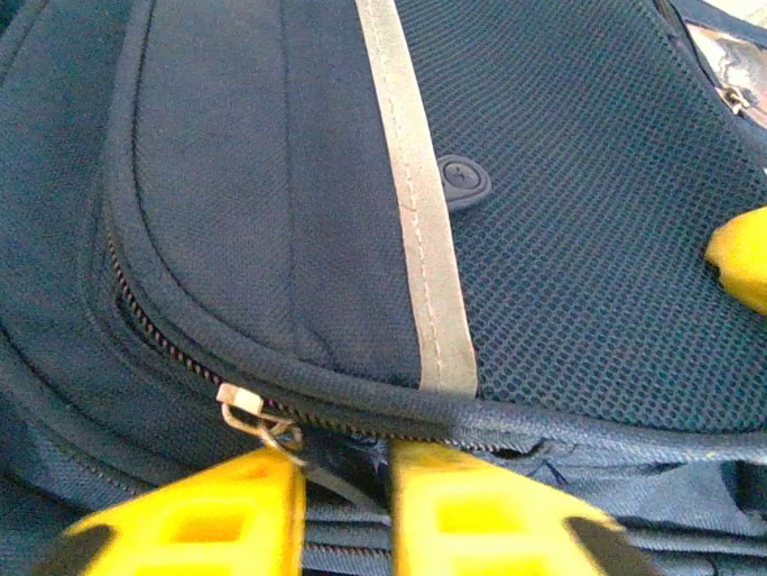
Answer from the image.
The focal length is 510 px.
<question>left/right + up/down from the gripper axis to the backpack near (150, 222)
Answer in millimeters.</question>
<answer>It's 32 mm left and 44 mm up.</answer>
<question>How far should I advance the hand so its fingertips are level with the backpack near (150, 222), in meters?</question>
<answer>0.007 m in the pointing direction.</answer>
